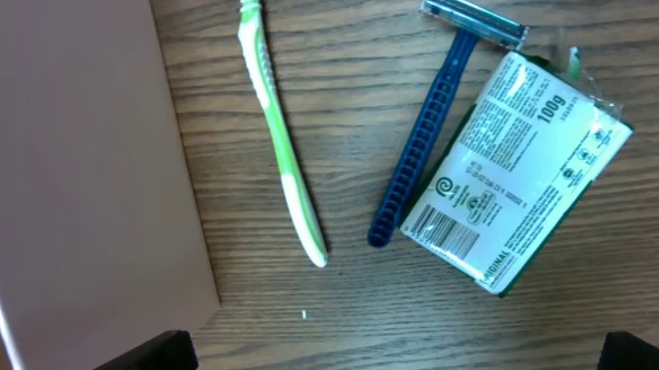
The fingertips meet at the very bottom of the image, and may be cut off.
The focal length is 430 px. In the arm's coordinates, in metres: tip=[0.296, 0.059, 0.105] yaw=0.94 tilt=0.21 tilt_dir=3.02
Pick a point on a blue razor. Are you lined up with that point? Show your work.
Blue razor: at (479, 24)
Spot straight below the gripper: (412, 231)
Offset right in the picture ~ 0.024 m
Offset up in the picture ~ 0.083 m
Picture right, in the arm's axes = (cos(yaw), sin(yaw)) = (cos(0.94), sin(0.94)) = (0.590, 0.808)
Picture up, in the arm's axes = (-sin(yaw), cos(yaw)) = (-0.808, 0.590)
Move = offset right * picture right + offset up * picture up = 0.024 * (0.590, 0.808) + 0.083 * (-0.808, 0.590) = (-0.053, 0.068) m
Target = tip + move = (0.296, 0.059) + (-0.053, 0.068) = (0.243, 0.127) m
Length of the move = sqrt((-0.053)**2 + 0.068**2) = 0.086 m
Lined up (within 0.02 m)? 0.086 >= 0.02, so no
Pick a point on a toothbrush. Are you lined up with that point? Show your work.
Toothbrush: at (252, 33)
Spot straight below the gripper: (412, 231)
Offset right in the picture ~ -0.073 m
Offset up in the picture ~ 0.082 m
Picture right, in the arm's axes = (cos(yaw), sin(yaw)) = (cos(0.94), sin(0.94)) = (0.590, 0.808)
Picture up, in the arm's axes = (-sin(yaw), cos(yaw)) = (-0.808, 0.590)
Move = offset right * picture right + offset up * picture up = -0.073 * (0.590, 0.808) + 0.082 * (-0.808, 0.590) = (-0.109, -0.011) m
Target = tip + move = (0.296, 0.059) + (-0.109, -0.011) = (0.187, 0.048) m
Length of the move = sqrt((-0.109)**2 + (-0.011)**2) = 0.110 m
Lined up (within 0.02 m)? 0.110 >= 0.02, so no
